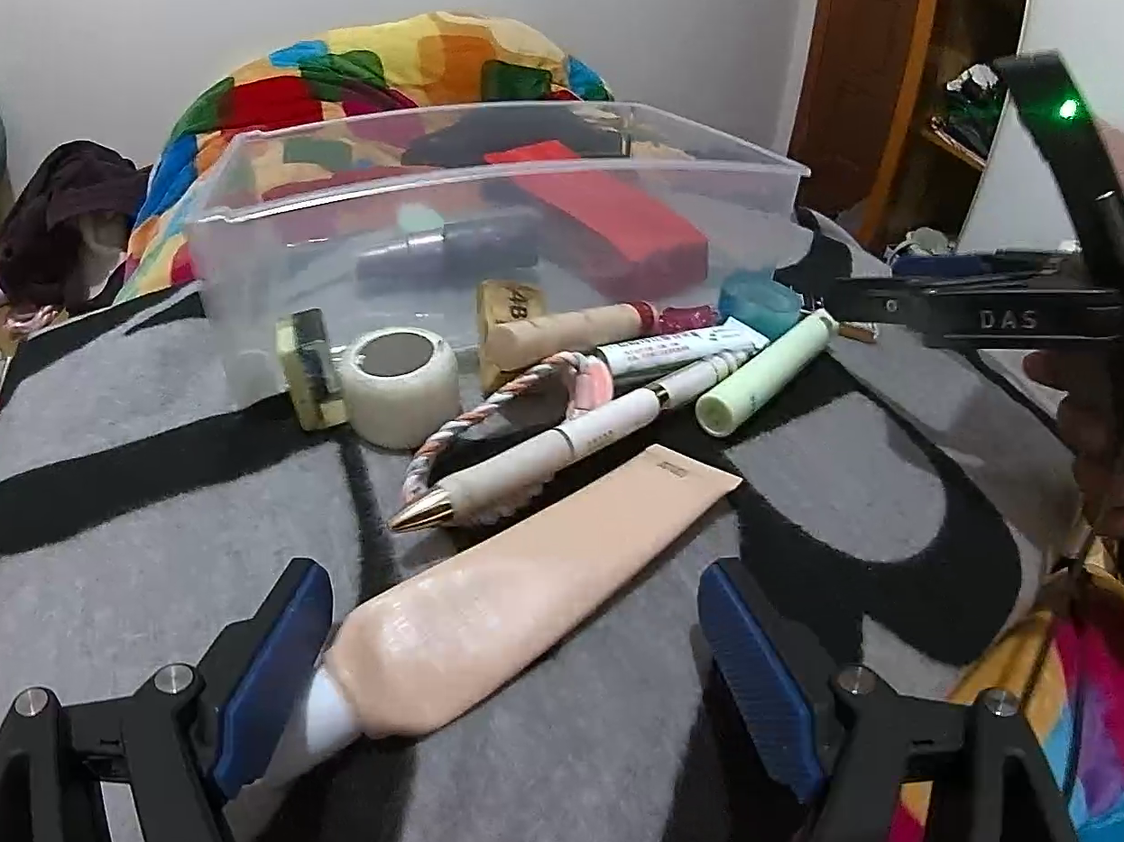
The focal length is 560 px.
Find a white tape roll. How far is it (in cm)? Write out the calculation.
Position in the image: (398, 377)
Edges: (343, 394), (458, 383)
Size in the image = √((458 - 343)² + (394 - 383)²) = 116 px
Physical size ≈ 3.6 cm
Distance = focal length × physical size / size in the image = 560 × 3.6 / 116 = 17.4 cm
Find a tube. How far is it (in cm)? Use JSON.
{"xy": [433, 645], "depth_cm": 10.9}
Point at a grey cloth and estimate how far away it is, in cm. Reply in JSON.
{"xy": [904, 507], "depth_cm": 15.1}
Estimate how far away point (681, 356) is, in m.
0.20
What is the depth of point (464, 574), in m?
0.12
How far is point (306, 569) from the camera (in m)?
0.10
